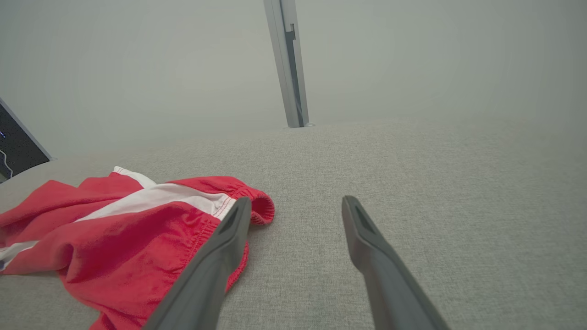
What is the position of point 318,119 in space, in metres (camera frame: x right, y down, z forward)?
(0.077, -0.195, 0.701)

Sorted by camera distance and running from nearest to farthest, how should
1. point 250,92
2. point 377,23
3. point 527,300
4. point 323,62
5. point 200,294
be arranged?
point 200,294 < point 527,300 < point 377,23 < point 323,62 < point 250,92

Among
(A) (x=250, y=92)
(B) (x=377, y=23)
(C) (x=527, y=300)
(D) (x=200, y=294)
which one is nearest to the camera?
(D) (x=200, y=294)

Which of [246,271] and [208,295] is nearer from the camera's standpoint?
[208,295]

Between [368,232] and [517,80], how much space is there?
79.0 cm

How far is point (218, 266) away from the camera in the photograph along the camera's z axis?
0.071 meters

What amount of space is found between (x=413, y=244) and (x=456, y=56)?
0.604m

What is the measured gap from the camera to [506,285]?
147mm

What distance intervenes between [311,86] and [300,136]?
33.2cm

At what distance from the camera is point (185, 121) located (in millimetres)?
733

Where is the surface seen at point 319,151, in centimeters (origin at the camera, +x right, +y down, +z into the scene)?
(3.7, -4.4, 31.7)

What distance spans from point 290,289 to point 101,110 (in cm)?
90.6

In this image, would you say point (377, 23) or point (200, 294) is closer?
point (200, 294)

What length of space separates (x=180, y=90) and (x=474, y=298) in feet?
2.569

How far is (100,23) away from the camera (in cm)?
57.4

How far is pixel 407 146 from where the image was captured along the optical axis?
0.297 meters

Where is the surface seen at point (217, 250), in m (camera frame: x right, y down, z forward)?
(-0.025, 0.023, 0.076)

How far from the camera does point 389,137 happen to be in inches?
12.81

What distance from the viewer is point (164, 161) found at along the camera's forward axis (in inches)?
14.37

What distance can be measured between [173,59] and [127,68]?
0.151 m

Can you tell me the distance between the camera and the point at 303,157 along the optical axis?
308mm

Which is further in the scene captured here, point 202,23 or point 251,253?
point 202,23

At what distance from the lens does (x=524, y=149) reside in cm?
26.4
